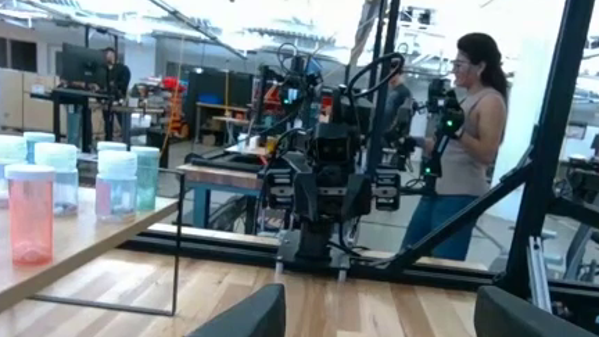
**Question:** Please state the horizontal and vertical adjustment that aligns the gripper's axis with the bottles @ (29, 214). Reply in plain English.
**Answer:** To center the bottles @ (29, 214) on the tool axis, the gripper moves 8.4in left and 1.3in down.

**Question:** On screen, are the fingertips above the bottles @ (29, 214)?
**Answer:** No.

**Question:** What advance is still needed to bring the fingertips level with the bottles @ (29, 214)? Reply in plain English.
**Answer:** Depth-wise, along the approach, the bottles @ (29, 214) lies in front of the fingers by 6.8in.

